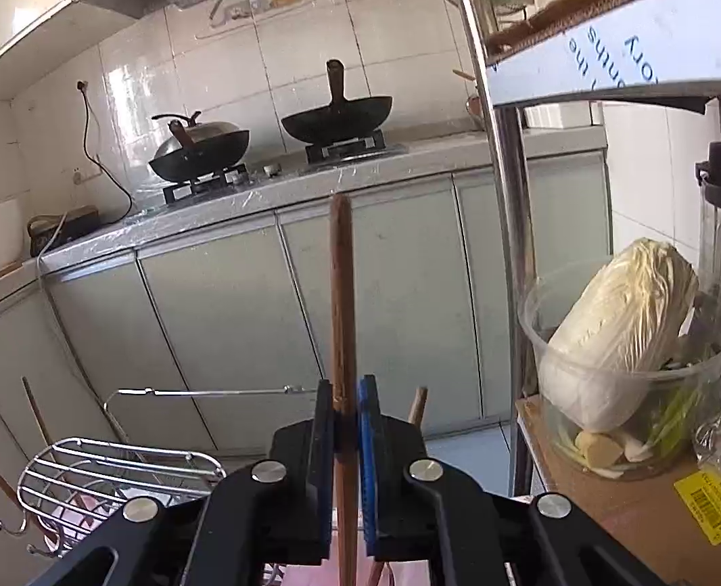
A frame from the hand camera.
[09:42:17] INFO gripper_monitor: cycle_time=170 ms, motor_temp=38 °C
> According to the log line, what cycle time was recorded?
The recorded cycle time was 170 ms.
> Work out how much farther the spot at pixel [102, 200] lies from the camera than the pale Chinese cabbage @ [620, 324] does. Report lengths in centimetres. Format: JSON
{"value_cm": 112.3}
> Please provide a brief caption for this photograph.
Gripper holding a wooden stick in a kitchen
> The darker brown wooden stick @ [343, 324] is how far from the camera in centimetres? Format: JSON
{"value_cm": 11.2}
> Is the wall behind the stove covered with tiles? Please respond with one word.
Yes
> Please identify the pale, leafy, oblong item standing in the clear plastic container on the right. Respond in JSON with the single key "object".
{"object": "Chinese cabbage"}
